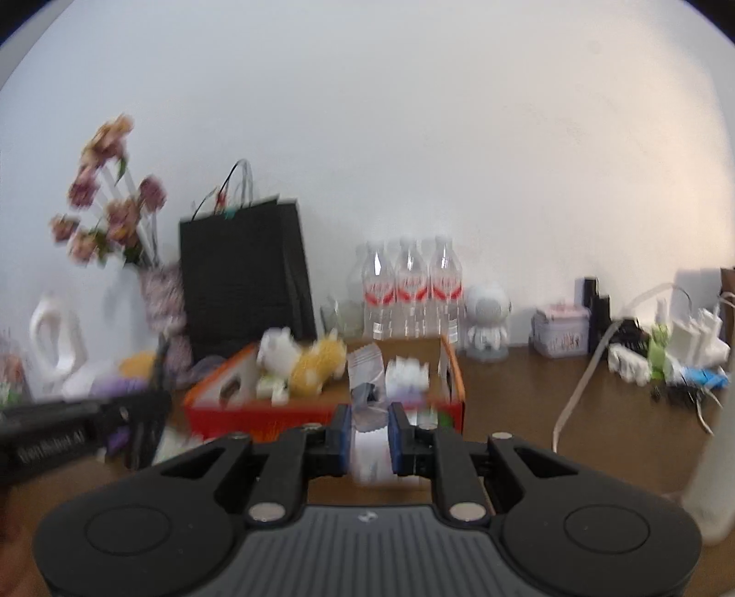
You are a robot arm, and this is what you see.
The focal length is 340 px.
Find the depth of point (x=186, y=147).
Answer: approx. 26.2 in
Find the depth of point (x=373, y=151).
Answer: approx. 24.1 in
Find the depth of point (x=616, y=153).
Answer: approx. 20.2 in
Find the depth of point (x=97, y=253).
Answer: approx. 22.3 in
Find the depth of point (x=305, y=193).
Answer: approx. 25.9 in
Find the depth of point (x=389, y=110).
Answer: approx. 22.9 in
Determine the distance from point (x=616, y=153) to point (x=186, y=147).
Answer: approx. 39.2 in
What's the range from the camera to point (x=577, y=142)?
Answer: approx. 20.9 in
